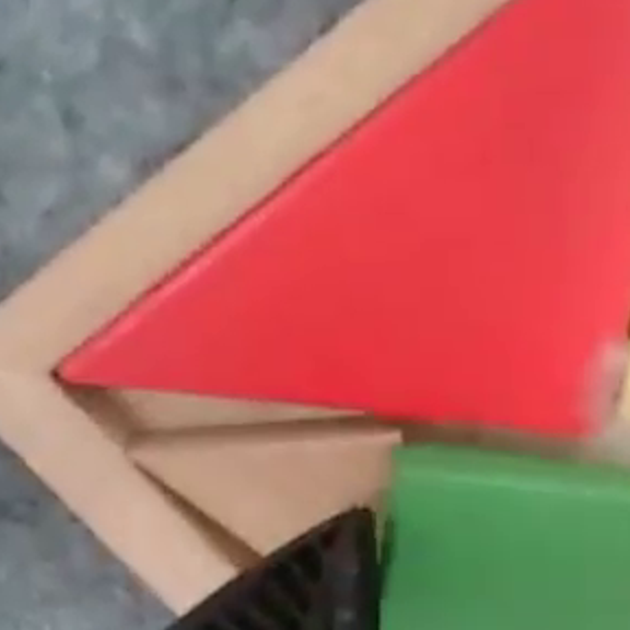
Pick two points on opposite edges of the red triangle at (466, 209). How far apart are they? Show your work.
True span ≈ 4.1 cm
Endpoints: (382, 105), (596, 370)
Span in pixels = √((596 − 382)² + (370 − 105)²) = 341 px
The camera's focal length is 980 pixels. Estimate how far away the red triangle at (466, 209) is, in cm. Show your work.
Distance = focal length × true span ÷ span in pixels = 980 × 4.1 ÷ 341 = 11.8 cm
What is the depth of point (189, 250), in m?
0.117
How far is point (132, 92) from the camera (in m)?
0.115
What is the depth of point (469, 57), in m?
0.111
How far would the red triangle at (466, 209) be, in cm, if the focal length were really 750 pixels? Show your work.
Distance = focal length × true span ÷ span in pixels = 750 × 4.1 ÷ 341 = 9.0 cm
